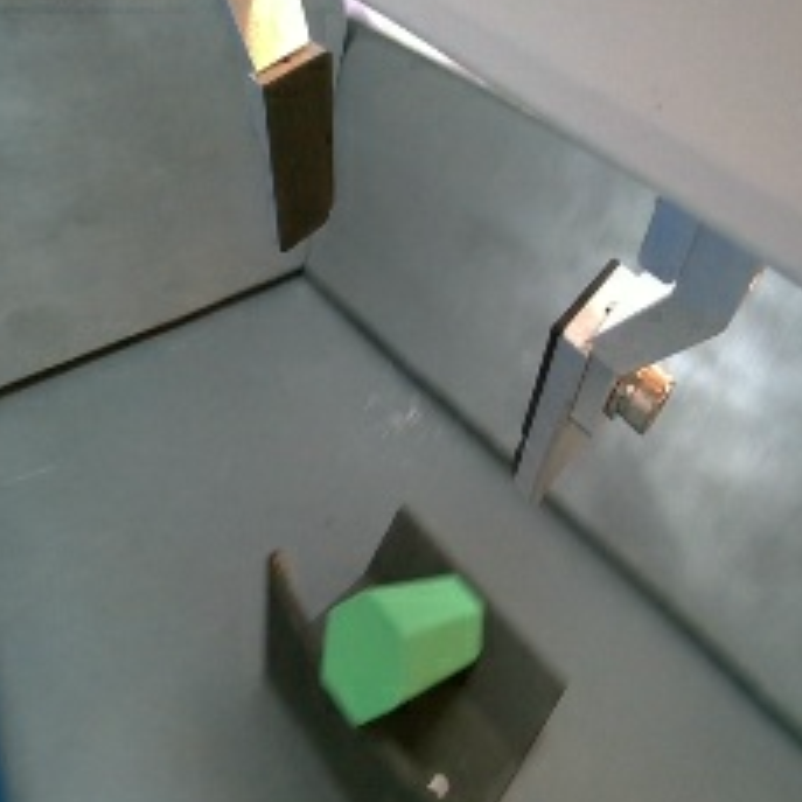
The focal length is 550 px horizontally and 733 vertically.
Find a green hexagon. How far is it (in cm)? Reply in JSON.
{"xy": [383, 646], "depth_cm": 21.9}
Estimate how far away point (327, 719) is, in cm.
25.4
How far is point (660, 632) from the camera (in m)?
0.359
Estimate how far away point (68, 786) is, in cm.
25.2
